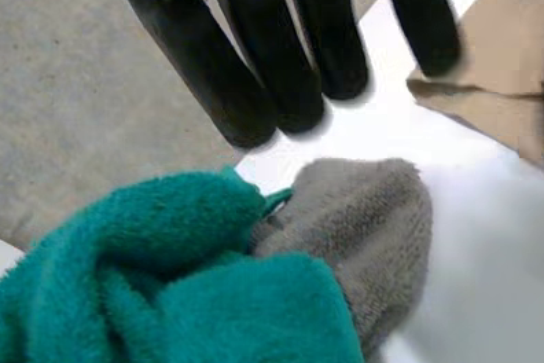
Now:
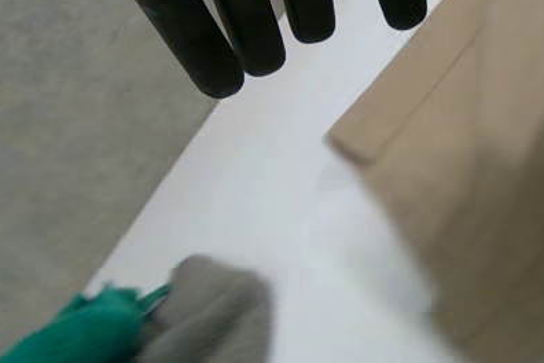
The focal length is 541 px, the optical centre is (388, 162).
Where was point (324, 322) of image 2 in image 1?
[520, 219]
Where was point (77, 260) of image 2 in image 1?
hidden
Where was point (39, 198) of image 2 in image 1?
[162, 104]
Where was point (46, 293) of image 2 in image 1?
hidden
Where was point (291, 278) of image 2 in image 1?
[461, 172]
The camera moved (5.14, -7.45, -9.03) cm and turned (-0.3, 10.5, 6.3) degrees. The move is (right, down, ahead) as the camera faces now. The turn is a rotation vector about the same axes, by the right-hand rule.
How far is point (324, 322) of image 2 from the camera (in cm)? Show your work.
Same point in image 1: (520, 219)
Lens distortion: small
Without the rotation = (520, 219) rotated by (0.3, -10.5, -6.3) degrees = (424, 206)
Parallax in y = 206 - 322 = -116 px
Pixels from centre = 206 - 162 = 44 px
Depth = (focal length · move down - pixels from centre · move ahead) / parallax = (541 · (-7.45) - 44 · (-9.03)) / (-116) = (-4030.45 - (-397.32)) / (-116) = -3633.13 / (-116) = 31.3 cm
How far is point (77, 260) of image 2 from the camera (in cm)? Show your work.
Same point in image 1: hidden, so can't triangulate
Estimated depth ≈ 65.9 cm
